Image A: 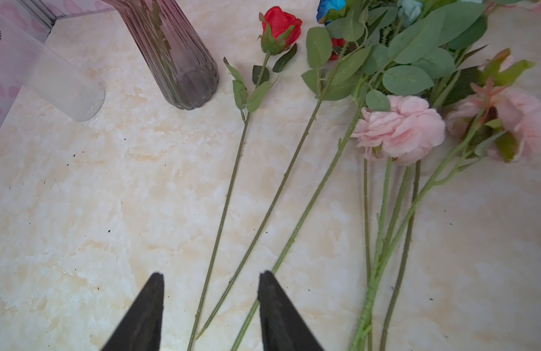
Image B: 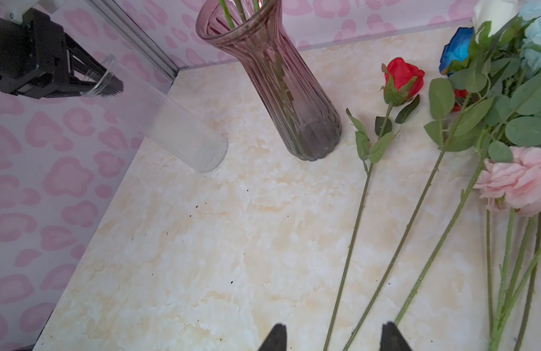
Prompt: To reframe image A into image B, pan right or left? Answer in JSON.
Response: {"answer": "left"}

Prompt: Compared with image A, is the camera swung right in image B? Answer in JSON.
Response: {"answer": "no"}

